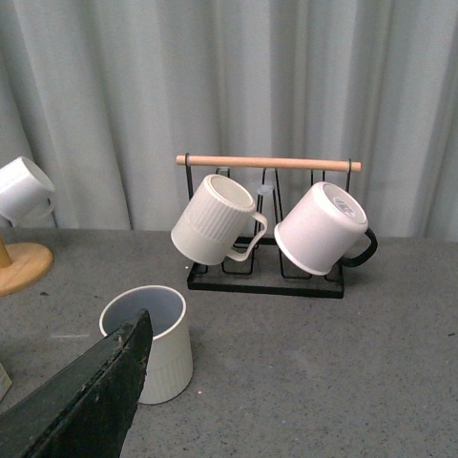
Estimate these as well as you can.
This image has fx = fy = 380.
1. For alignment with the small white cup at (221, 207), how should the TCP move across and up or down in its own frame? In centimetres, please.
It's 6.7 cm left and 13.4 cm down.
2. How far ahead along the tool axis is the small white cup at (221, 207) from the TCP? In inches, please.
I'd say 13.3 in.
